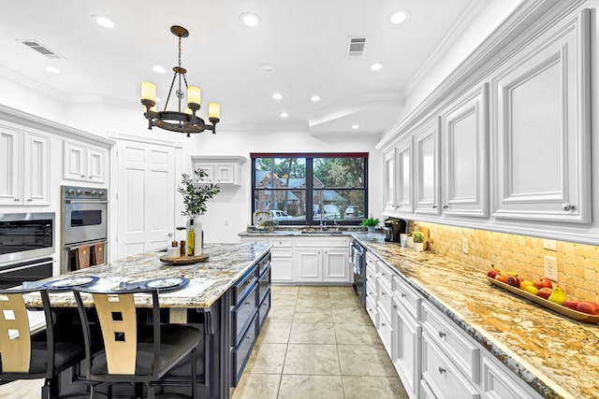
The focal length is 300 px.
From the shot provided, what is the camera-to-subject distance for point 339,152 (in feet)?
19.1

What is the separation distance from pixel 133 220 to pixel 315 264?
3000 millimetres

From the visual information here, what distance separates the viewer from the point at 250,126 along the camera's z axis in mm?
5820

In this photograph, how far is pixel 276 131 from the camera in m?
5.86

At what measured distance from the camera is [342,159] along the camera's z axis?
5941 mm

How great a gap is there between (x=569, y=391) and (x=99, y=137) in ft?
16.4

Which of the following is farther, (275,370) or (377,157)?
(377,157)

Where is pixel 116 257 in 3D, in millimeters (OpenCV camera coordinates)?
(-2695, 855, 4406)

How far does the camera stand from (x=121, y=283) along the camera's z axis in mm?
1843

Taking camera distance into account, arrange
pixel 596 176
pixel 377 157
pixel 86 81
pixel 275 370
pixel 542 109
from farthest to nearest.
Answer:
pixel 377 157 → pixel 86 81 → pixel 275 370 → pixel 542 109 → pixel 596 176

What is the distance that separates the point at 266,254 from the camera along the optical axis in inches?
135

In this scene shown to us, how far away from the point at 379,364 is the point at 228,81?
3.63 meters

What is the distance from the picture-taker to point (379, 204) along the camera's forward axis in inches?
227

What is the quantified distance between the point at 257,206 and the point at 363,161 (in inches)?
90.2

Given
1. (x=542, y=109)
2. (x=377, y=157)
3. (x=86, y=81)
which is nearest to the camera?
(x=542, y=109)

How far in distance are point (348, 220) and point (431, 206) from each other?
3.47 meters

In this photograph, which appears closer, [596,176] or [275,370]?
[596,176]

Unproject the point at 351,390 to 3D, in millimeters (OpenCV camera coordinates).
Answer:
(403, 1481, 2320)

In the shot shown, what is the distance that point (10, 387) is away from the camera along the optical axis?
2.36 meters

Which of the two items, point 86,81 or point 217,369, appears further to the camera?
point 86,81

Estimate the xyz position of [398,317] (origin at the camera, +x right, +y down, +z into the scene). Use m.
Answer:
(0.79, 0.94, 2.38)

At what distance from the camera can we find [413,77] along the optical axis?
3.65 metres

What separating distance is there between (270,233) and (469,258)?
3.42m
